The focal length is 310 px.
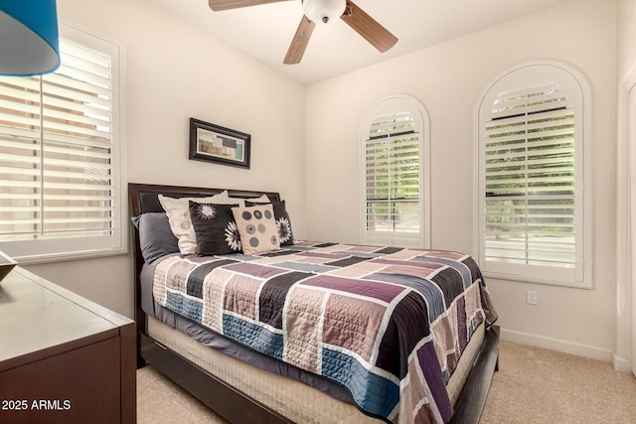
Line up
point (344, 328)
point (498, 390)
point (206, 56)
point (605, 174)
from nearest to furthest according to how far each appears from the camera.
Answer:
point (344, 328) → point (498, 390) → point (605, 174) → point (206, 56)

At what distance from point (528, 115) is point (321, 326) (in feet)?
8.38

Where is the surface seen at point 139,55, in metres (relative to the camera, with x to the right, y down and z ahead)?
(-1.40, -1.23, 2.43)

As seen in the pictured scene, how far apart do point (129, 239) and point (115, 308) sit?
51 cm

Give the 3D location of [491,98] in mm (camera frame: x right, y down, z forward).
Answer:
(1545, -1009, 2760)

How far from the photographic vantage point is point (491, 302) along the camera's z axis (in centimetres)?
215

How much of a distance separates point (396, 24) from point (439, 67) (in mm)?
636

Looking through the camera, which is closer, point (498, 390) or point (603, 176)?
point (498, 390)

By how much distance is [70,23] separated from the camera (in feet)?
6.71

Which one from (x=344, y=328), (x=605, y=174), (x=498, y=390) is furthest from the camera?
(x=605, y=174)

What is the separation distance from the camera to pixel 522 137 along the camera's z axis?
2.60m

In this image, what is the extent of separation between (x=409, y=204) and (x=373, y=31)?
5.44 feet

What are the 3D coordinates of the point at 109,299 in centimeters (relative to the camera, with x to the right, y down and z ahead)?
(-150, 63, 224)

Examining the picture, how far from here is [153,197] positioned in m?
2.41

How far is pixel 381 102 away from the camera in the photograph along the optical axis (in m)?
3.40

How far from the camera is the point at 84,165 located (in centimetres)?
213

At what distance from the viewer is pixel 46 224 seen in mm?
1960

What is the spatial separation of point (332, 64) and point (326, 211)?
5.57 ft

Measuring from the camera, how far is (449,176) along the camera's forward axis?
2977mm

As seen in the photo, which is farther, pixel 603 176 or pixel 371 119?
pixel 371 119

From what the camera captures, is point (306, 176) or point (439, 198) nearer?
point (439, 198)

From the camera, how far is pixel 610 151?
2299 mm

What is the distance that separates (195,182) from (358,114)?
1.96 metres
